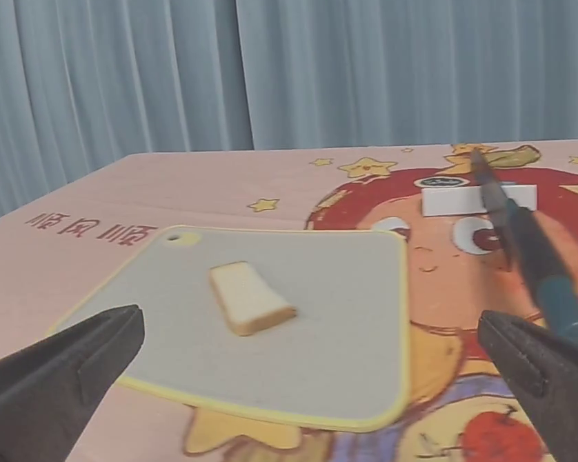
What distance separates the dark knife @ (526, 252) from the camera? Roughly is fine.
The depth is 18 centimeters.
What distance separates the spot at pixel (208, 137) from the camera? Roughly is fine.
The depth is 120 centimeters.
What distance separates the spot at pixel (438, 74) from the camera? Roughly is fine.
The depth is 87 centimeters.
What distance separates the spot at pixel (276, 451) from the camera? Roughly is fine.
The depth is 17 centimeters.
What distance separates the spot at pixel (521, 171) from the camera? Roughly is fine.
The depth is 40 centimeters.
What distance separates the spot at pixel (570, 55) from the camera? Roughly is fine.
The depth is 72 centimeters.
